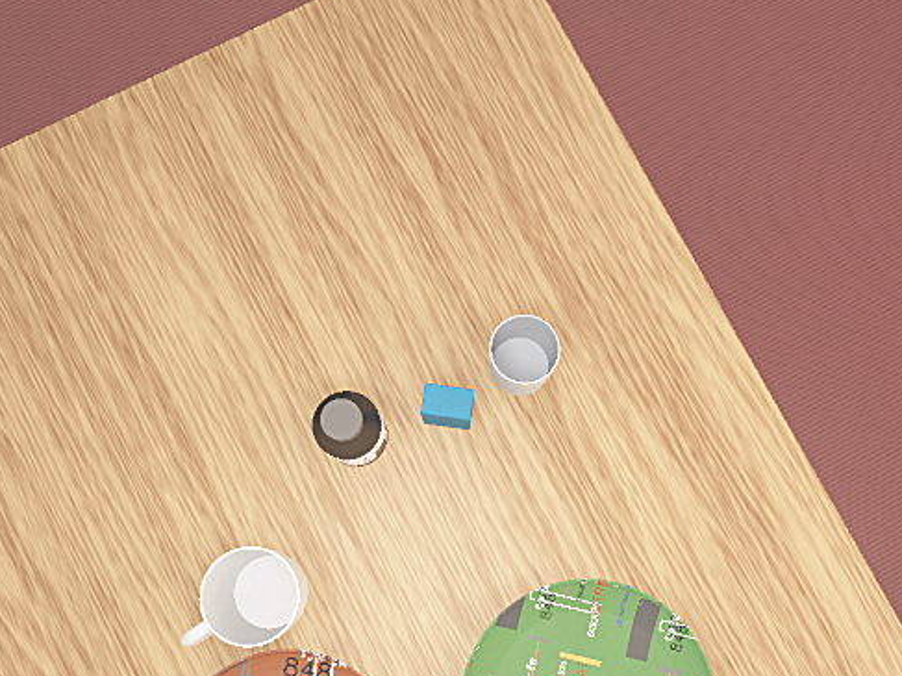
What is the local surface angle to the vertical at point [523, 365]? 90 degrees.
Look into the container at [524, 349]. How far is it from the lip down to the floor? 73 mm.
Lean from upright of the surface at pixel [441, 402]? 90 degrees.
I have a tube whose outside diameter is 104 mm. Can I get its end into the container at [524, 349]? No.
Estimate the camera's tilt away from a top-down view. 12 degrees.
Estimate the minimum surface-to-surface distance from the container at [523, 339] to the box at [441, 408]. 22 mm.
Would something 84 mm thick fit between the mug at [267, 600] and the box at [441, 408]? Yes.
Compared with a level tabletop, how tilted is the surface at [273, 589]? 0 degrees.
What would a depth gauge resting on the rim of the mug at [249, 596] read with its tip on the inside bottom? 84 mm.
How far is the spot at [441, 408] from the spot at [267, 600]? 216 mm.
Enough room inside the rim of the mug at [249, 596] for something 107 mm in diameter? No.
